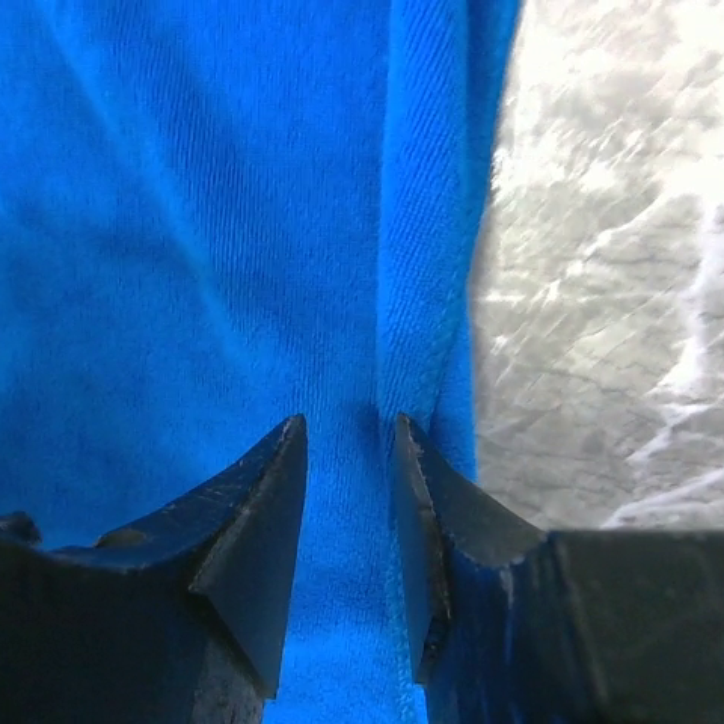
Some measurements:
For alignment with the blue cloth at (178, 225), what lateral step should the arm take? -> Should be 0.051m left.
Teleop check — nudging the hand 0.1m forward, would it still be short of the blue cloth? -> No.
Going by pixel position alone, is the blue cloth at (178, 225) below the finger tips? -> No.
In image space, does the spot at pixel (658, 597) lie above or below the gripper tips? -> In the picture, the spot at pixel (658, 597) is below the gripper tips.
